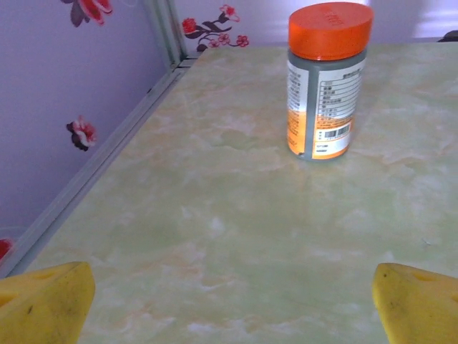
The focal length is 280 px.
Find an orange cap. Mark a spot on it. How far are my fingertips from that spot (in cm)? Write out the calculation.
Where the fingertips would meet: pixel (232, 259), depth ≈ 9.5 cm
Orange cap: pixel (330, 34), depth ≈ 16.4 cm
Ahead = object depth - fingertip depth = 16.4 - 9.5 = 6.9 cm
Right of the fingertips ≈ 5.8 cm
Down from the fingertips ≈ -11.0 cm
Straight-line distance = √(ahead² + right² + down²) = √(6.9² + 5.8² + (-11.0)²) = 14.2 cm
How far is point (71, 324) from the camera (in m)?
0.084
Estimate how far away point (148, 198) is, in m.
0.241
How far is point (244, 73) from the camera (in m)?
0.370
